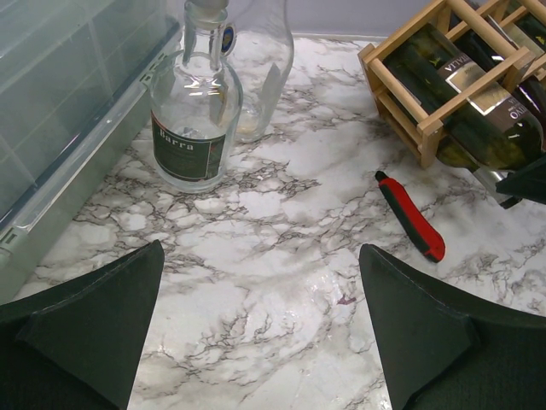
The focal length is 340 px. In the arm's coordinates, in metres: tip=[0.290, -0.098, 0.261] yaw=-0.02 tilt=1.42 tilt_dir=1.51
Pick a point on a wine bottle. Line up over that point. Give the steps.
Wine bottle: pixel (493, 127)
Where the gripper would land: (208, 342)
Error right in the picture ≈ 0.269 m
Error up in the picture ≈ 0.200 m
Picture right, in the arm's axes = (cos(yaw), sin(yaw)) = (cos(-0.02), sin(-0.02)) = (1.000, -0.020)
Picture up, in the arm's axes = (-sin(yaw), cos(yaw)) = (0.020, 1.000)
Move = error right · picture right + error up · picture up = 0.269 · (1.000, -0.020) + 0.200 · (0.020, 1.000) = (0.273, 0.195) m
New position = tip + move = (0.290, -0.098) + (0.273, 0.195) = (0.563, 0.097) m
Distance to move = √(0.273² + 0.195²) = 0.335 m
Lined up before the move (within 0.02 m)? 0.335 ≥ 0.02, so no
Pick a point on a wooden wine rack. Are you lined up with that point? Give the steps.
Wooden wine rack: pixel (520, 64)
Where the gripper would land: (208, 342)
Error right in the picture ≈ 0.264 m
Error up in the picture ≈ 0.235 m
Picture right, in the arm's axes = (cos(yaw), sin(yaw)) = (cos(-0.02), sin(-0.02)) = (1.000, -0.020)
Picture up, in the arm's axes = (-sin(yaw), cos(yaw)) = (0.020, 1.000)
Move = error right · picture right + error up · picture up = 0.264 · (1.000, -0.020) + 0.235 · (0.020, 1.000) = (0.269, 0.230) m
New position = tip + move = (0.290, -0.098) + (0.269, 0.230) = (0.559, 0.132) m
Distance to move = √(0.269² + 0.230²) = 0.354 m
Lined up (within 0.02 m)? 0.354 ≥ 0.02, so no
